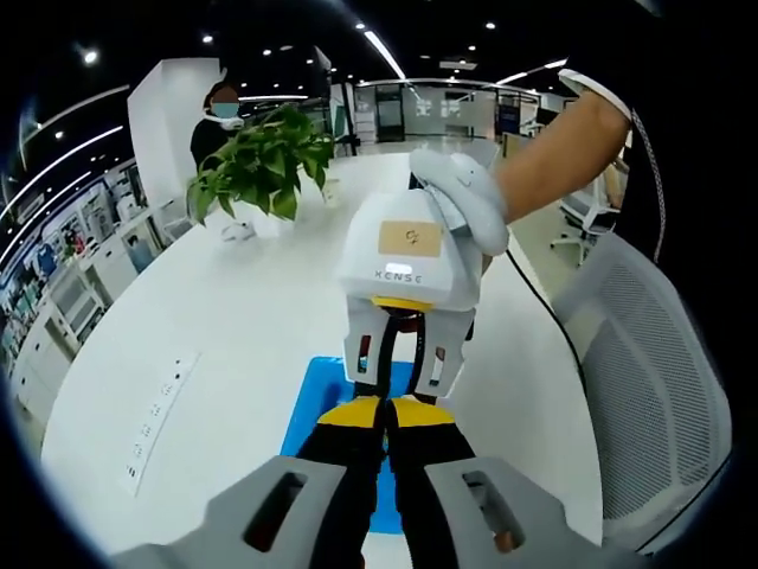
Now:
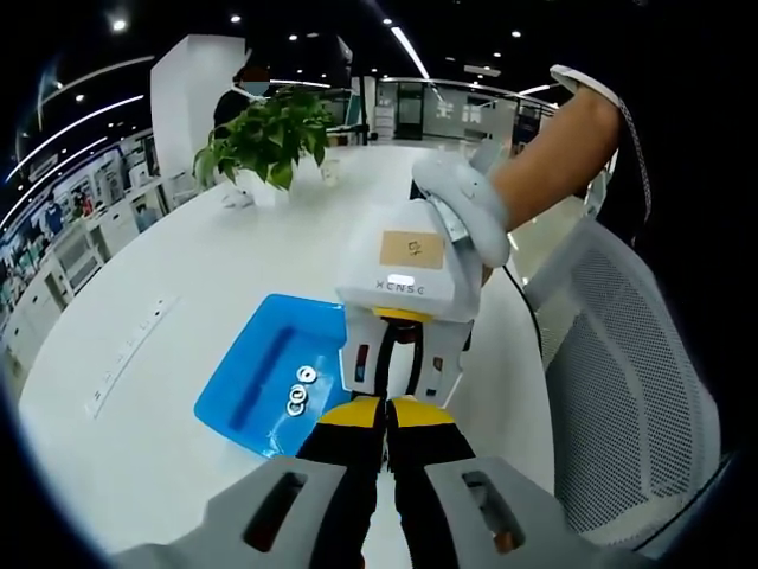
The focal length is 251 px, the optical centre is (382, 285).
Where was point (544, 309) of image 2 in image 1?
[572, 323]
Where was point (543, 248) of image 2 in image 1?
[540, 237]
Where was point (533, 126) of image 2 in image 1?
[513, 114]
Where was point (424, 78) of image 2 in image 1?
[400, 79]
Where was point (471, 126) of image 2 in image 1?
[452, 121]
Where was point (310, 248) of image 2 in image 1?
[332, 284]
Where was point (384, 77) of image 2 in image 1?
[360, 82]
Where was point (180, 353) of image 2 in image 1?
[218, 421]
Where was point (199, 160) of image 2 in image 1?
[193, 195]
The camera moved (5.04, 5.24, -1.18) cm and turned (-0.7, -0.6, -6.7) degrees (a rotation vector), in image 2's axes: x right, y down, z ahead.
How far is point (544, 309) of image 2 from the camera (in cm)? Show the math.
Match in image 1: (572, 323)
Lens distortion: too large to triangulate
Depth ≈ 33.3 cm
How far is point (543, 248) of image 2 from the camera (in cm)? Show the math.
Match in image 1: (540, 237)
Lens distortion: too large to triangulate
Depth ≈ 197.0 cm
